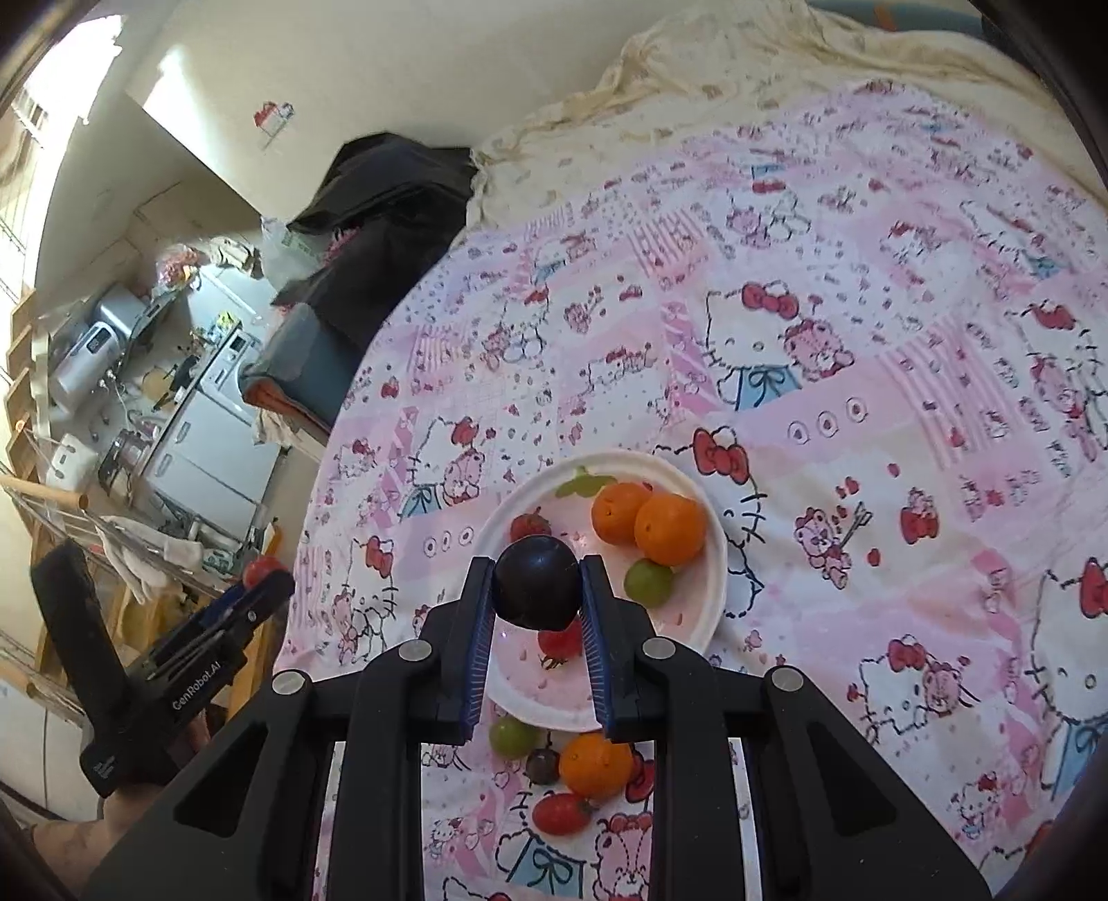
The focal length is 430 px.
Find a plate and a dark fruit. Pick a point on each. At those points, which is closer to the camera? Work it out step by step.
Plate: at (548, 698), depth: about 24.8 cm
Dark fruit: at (537, 576), depth: about 10.9 cm
Depths: 10.9 < 24.8
Closer: dark fruit
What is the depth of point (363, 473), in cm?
47.8
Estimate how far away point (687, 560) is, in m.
0.240
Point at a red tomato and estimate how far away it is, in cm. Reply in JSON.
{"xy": [559, 814], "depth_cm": 17.3}
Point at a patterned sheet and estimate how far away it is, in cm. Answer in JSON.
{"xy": [844, 308], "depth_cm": 25.1}
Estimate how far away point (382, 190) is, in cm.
95.6
